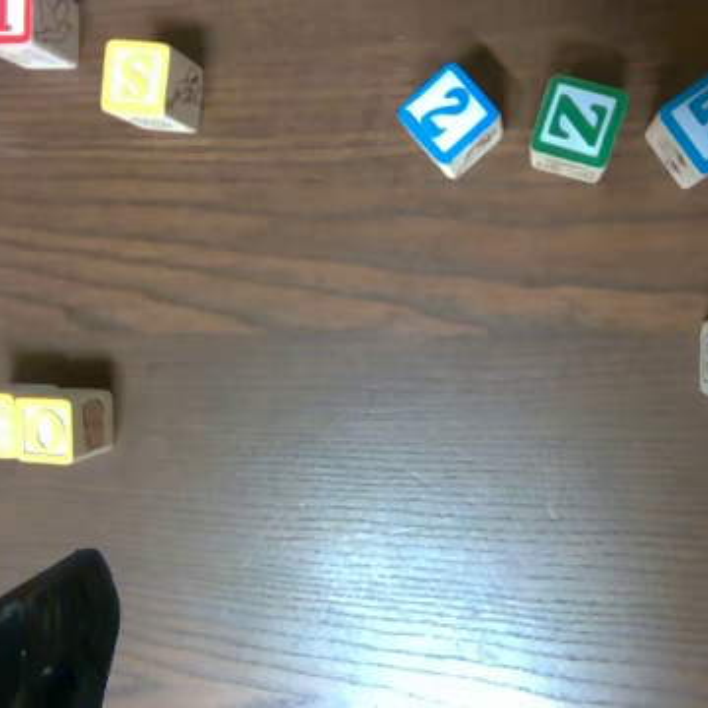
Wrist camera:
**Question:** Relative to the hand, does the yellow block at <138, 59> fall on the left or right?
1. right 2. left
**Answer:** 2.

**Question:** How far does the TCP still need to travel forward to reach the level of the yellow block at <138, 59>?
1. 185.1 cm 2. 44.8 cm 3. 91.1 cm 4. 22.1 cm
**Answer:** 4.

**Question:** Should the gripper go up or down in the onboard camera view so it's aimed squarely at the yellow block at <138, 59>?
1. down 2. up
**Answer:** 2.

